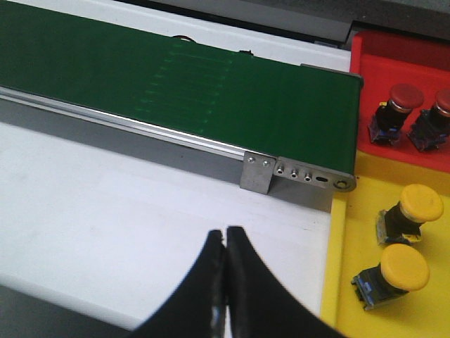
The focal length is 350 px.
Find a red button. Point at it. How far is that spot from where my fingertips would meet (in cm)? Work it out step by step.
Where the fingertips would meet: at (231, 256), depth ≈ 11.7 cm
Red button: at (406, 96), depth ≈ 39.3 cm
Forward = object depth − fingertip depth = 39.3 − 11.7 = 27.6 cm
Right of the fingertips ≈ 20.4 cm
Down from the fingertips ≈ -10.4 cm
Total distance = √(forward² + right² + down²) = √(27.6² + 20.4² + (-10.4)²) = 35.9 cm
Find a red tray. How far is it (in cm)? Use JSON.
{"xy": [387, 59], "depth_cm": 55.4}
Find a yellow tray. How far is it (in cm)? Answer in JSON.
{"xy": [419, 313], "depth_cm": 33.0}
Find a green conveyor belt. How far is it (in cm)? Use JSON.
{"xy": [269, 107], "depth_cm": 38.8}
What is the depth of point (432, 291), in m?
0.34
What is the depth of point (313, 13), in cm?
53.6
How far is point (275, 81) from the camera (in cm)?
41.3
